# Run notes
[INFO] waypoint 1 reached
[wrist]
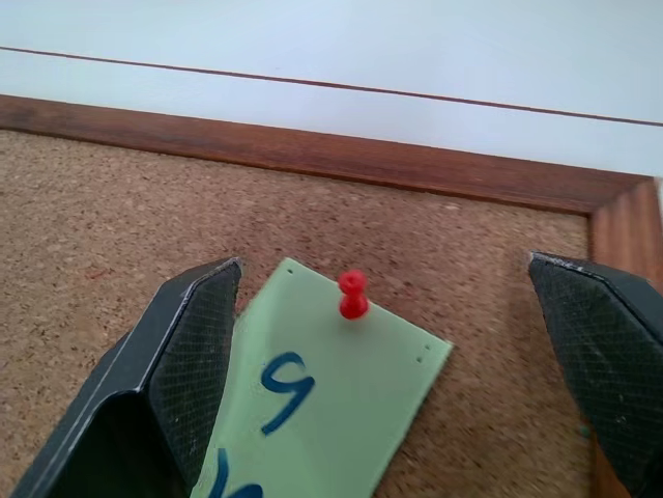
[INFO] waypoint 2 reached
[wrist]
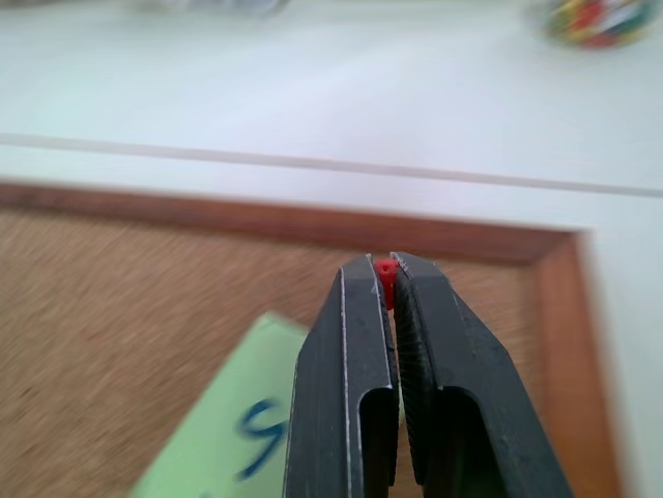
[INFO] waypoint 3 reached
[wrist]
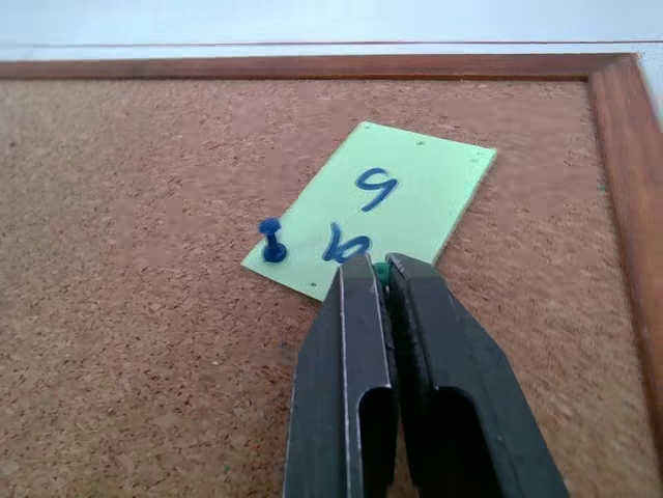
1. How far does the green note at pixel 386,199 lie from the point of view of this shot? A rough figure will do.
135 millimetres
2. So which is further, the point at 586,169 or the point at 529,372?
the point at 586,169
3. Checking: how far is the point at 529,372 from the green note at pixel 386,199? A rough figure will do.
68 millimetres
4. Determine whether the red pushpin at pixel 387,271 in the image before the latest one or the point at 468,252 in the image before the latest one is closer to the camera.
the red pushpin at pixel 387,271 in the image before the latest one
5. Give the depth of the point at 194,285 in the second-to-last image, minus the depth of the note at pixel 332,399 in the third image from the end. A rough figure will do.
50 millimetres
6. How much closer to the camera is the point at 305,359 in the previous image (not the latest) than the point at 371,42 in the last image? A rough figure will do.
166 millimetres
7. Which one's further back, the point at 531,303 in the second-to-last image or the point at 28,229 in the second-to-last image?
the point at 28,229 in the second-to-last image
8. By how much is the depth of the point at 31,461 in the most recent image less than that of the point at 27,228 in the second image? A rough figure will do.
85 millimetres
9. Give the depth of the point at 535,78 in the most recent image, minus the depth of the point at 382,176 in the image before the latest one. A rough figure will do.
-31 millimetres
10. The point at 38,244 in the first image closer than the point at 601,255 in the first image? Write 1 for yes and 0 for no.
0
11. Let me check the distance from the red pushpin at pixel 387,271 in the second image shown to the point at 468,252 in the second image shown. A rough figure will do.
67 millimetres
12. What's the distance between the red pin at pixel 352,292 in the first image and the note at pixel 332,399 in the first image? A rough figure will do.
27 millimetres
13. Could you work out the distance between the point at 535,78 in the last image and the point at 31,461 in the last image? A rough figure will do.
210 millimetres
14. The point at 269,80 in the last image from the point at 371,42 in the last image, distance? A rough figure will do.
73 millimetres
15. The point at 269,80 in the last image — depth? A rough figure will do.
197 millimetres
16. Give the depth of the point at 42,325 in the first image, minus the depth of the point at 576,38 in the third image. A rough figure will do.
-83 millimetres
